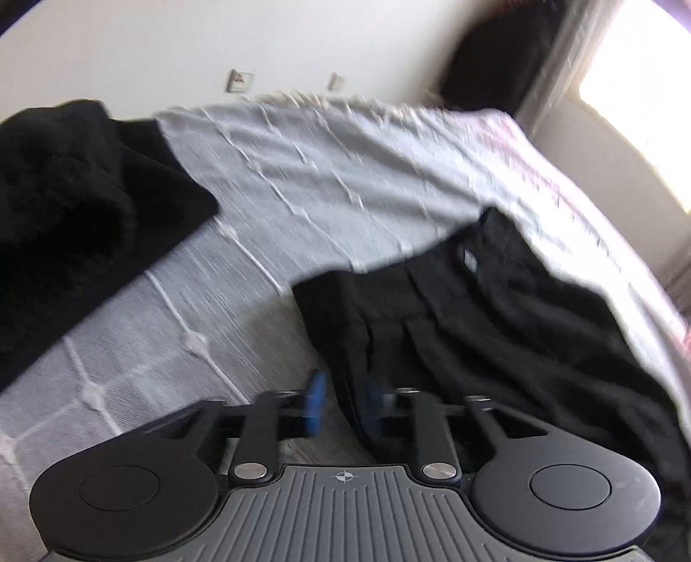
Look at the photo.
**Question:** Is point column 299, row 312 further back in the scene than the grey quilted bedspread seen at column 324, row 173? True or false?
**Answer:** false

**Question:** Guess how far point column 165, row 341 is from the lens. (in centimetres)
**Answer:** Roughly 15.9 centimetres.

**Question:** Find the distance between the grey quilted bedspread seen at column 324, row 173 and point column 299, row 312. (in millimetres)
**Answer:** Around 171 millimetres.

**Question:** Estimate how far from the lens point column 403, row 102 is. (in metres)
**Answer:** Estimated at 1.625 metres.

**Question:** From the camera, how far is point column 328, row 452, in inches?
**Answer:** Somewhere near 6.2 inches.

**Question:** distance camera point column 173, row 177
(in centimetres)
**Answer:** The camera is 19.4 centimetres from point column 173, row 177.

